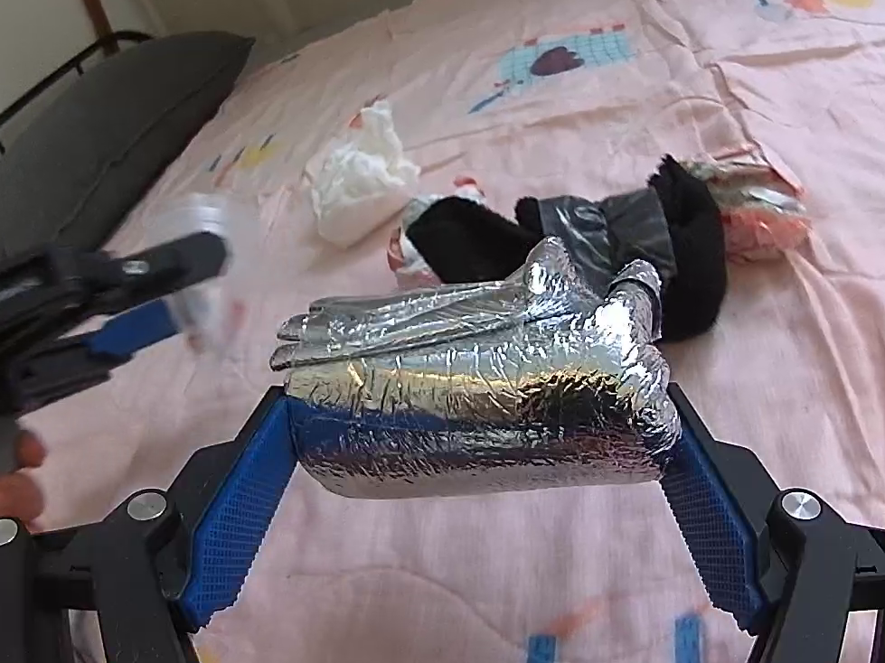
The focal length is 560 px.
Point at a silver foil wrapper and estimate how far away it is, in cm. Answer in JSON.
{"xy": [530, 381], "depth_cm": 9.8}
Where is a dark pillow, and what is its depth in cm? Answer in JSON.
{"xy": [88, 156], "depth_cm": 56.3}
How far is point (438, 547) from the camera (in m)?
0.174
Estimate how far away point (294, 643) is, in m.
0.157
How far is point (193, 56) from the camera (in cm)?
72.0
